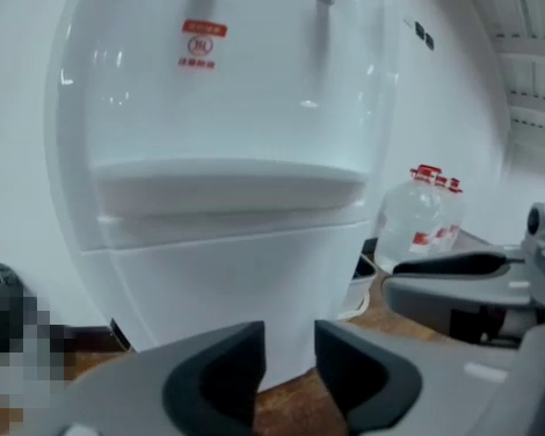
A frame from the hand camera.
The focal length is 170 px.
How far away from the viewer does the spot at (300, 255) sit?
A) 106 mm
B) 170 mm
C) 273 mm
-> B
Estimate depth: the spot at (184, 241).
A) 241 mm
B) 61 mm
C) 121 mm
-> C
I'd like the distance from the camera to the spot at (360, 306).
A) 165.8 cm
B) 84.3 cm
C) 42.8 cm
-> C
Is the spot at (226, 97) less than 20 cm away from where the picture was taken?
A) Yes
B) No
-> A
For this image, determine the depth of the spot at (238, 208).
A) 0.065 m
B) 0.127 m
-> B
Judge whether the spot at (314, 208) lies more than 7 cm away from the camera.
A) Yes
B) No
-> A
